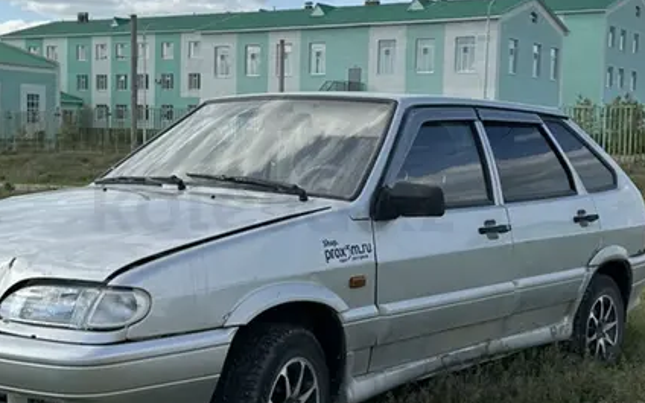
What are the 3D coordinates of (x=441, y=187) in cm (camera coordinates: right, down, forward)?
(57, -7, 468)

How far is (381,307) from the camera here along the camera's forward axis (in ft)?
13.7

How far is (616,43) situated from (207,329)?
57172mm

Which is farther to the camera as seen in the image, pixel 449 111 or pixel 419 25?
pixel 419 25

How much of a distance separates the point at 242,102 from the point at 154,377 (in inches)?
88.7

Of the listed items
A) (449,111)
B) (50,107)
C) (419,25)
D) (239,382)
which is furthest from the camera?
(50,107)

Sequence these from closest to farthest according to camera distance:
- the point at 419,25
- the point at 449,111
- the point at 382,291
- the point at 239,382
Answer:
1. the point at 239,382
2. the point at 382,291
3. the point at 449,111
4. the point at 419,25

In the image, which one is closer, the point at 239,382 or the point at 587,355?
the point at 239,382

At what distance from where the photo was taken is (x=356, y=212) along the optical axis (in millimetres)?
4125

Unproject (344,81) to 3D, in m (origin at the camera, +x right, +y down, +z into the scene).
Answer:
(1.10, -6.10, 48.98)

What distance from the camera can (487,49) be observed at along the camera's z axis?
44.8 meters

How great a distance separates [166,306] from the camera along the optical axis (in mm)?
3296

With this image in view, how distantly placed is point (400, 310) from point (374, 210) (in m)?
0.47

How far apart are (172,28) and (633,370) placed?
60.9m

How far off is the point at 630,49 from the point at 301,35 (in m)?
21.3

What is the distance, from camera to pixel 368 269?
410 cm

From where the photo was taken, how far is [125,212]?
4023mm

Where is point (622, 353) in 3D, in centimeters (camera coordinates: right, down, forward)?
(191, 97, 624)

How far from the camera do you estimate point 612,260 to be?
5920 millimetres

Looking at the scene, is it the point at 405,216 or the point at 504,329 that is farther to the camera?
the point at 504,329

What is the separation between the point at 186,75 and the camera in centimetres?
6398

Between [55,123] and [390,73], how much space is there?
55.3 ft

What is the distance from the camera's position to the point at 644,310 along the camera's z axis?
7.53 meters
